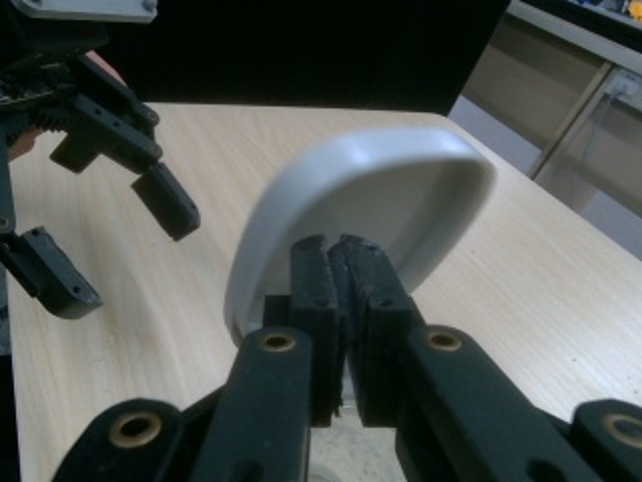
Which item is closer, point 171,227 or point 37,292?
point 37,292

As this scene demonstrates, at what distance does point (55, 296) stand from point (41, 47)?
3.90 inches

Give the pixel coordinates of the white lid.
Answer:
[360, 215]

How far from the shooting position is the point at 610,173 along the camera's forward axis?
112.1 cm

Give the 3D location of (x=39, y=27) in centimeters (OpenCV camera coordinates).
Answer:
(-10.9, -8.3, 16.1)

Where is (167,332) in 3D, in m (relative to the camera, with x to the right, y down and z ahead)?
(-0.093, 0.055, 0.257)

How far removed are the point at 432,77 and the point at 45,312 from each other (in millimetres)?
906

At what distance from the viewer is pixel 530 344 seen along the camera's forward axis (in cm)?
34.2

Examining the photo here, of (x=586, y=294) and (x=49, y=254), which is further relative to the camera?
(x=586, y=294)

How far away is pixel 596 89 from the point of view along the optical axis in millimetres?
1108

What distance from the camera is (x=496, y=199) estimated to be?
51.4 cm

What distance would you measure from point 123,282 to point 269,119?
0.980 feet

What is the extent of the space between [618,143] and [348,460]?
1.168 meters

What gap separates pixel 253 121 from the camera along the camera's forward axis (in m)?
0.493

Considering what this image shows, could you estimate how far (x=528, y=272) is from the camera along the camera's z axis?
419 millimetres

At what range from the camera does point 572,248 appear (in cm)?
47.9

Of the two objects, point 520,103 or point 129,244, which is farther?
point 520,103

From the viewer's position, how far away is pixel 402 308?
7.4 cm
